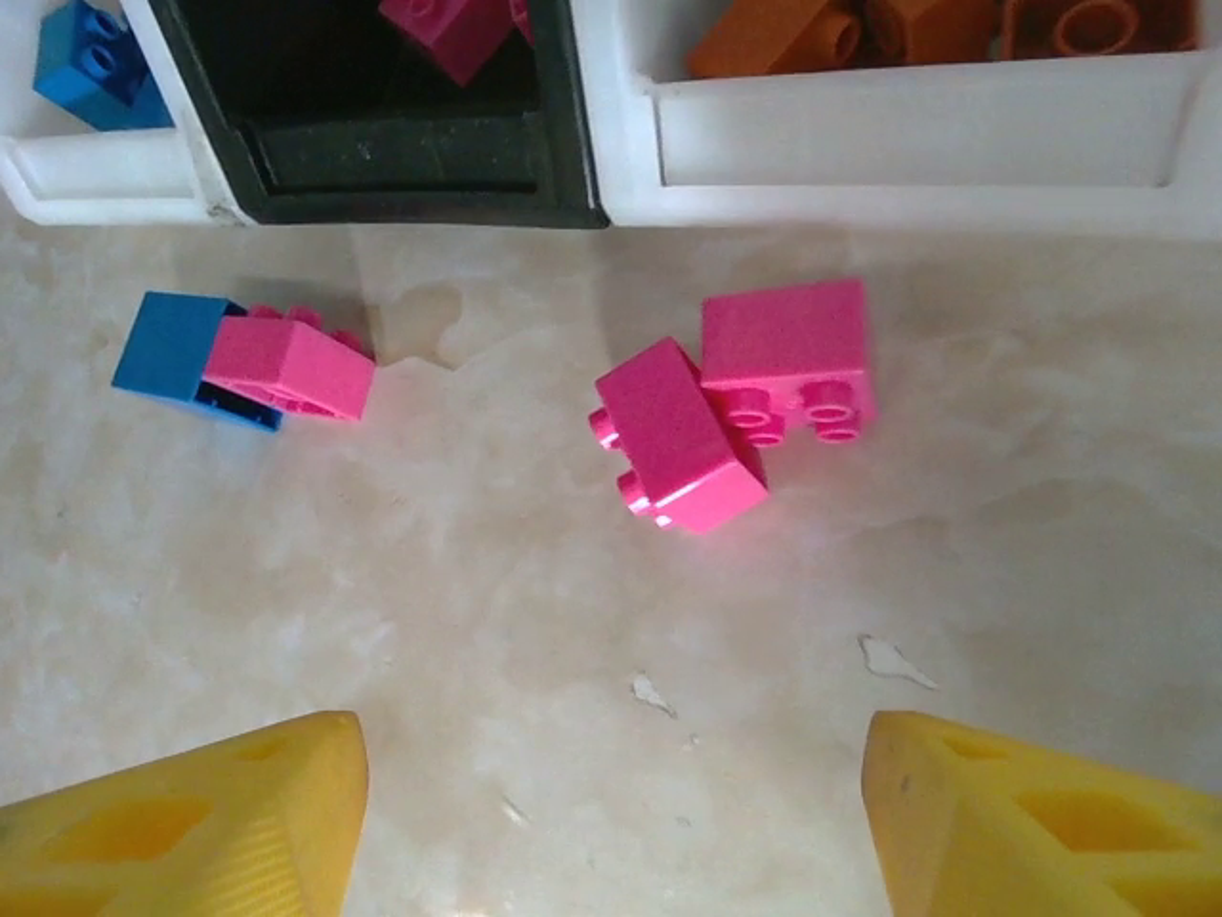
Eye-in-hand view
Where should a highlight box go to cover the blue lego near [172, 339], left or right?
left
If the blue lego near [172, 339] were spun around to face directly away from the pink lego brick near [694, 476], which side of the picture would it be facing, right or left?
left
Pulled directly away from the camera, would the blue lego near [172, 339] lead the way ahead of the pink lego brick near [694, 476]?
yes
